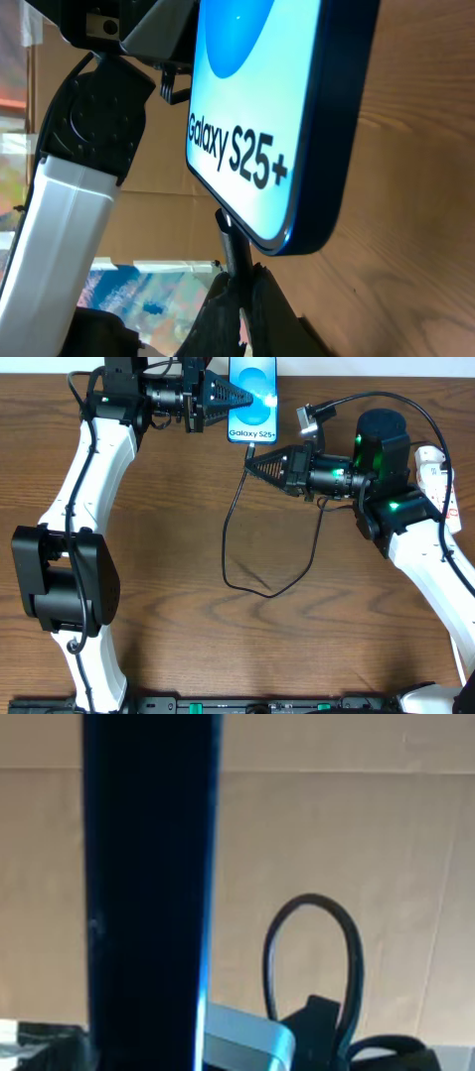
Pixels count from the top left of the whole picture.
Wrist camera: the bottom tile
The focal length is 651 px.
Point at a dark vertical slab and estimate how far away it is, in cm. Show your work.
Position in the image: (150, 882)
Opposite edges: (86, 941), (208, 941)
Size in the image = 208 - 86 = 122 px
Real size ≈ 1.1 cm
Depth = focal length · real size / size in the image = 651 · 1.1 / 122 = 5.9 cm
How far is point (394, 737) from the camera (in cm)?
80.5
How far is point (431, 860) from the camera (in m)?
0.867
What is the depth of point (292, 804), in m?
0.861
